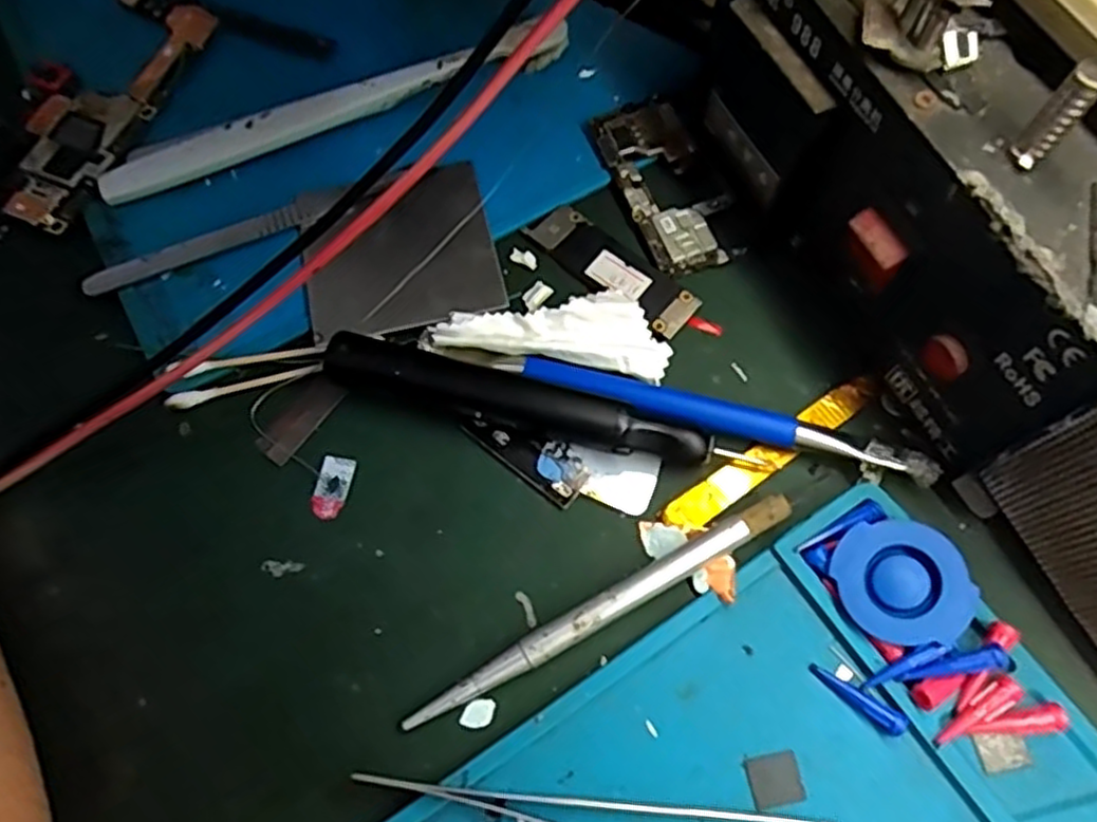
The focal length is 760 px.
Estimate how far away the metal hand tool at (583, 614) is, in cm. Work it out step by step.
Opposite edges: (401, 727), (787, 501)
Real size parallel to the image plane ≈ 13.1 cm
Apparent size = √((787 - 401)² + (727 - 501)²) = 447 px
Depth = focal length × real size / apparent size = 760 × 13.1 / 447 = 22.3 cm
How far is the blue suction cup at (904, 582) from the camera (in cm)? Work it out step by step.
Opposite edges: (834, 585), (976, 585)
Real size parallel to the image plane ≈ 4.1 cm
Apparent size = 976 - 834 = 142 px
Depth = focal length × real size / apparent size = 760 × 4.1 / 142 = 21.9 cm
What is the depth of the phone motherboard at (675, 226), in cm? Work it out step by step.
Opposite edges: (630, 107), (710, 267)
Real size parallel to the image plane ≈ 6.6 cm
Apparent size = √((710 - 630)² + (267 - 107)²) = 179 px
Depth = focal length × real size / apparent size = 760 × 6.6 / 179 = 28.0 cm
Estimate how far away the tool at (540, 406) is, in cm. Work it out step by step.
Opposite edges: (324, 351), (711, 449)
Real size parallel to the image plane ≈ 12.7 cm
Apparent size = √((711 - 324)² + (449 - 351)²) = 399 px
Depth = focal length × real size / apparent size = 760 × 12.7 / 399 = 24.2 cm
